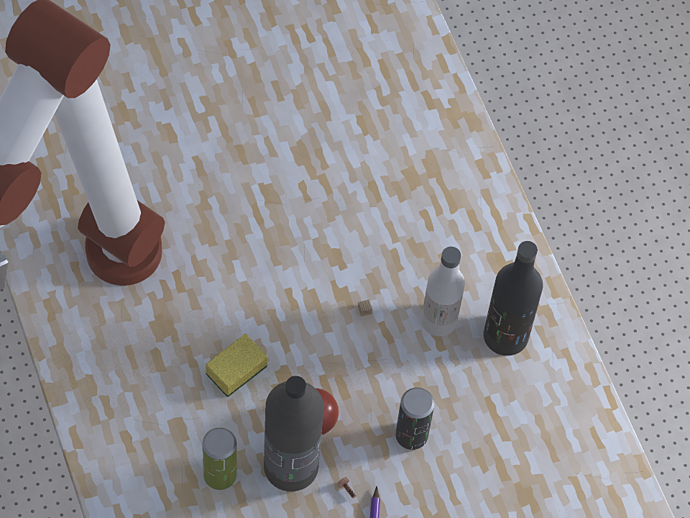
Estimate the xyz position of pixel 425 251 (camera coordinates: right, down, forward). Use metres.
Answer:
(0.136, -0.013, 3.629)

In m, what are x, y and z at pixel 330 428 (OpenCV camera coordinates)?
(-0.022, 0.271, 3.430)

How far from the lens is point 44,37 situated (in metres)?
2.880

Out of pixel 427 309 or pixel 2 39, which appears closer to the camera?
pixel 427 309

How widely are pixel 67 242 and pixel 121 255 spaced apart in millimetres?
164

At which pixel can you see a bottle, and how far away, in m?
[443,295], 3.429 m

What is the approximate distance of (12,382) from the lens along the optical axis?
175.32 inches

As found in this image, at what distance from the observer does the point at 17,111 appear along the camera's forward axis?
292.2cm

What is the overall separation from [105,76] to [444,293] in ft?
2.520

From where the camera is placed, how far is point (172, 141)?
370.8 cm

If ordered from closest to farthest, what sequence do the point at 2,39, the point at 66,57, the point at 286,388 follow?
the point at 66,57
the point at 286,388
the point at 2,39

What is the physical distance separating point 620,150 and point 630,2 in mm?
401

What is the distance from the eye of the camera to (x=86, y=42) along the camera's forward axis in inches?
113.22

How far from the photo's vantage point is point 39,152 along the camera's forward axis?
3.686 meters

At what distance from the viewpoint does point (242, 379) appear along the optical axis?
11.397ft

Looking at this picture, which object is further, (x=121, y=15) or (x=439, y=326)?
(x=121, y=15)

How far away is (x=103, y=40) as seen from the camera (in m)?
2.904

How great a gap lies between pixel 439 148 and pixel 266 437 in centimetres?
69.5
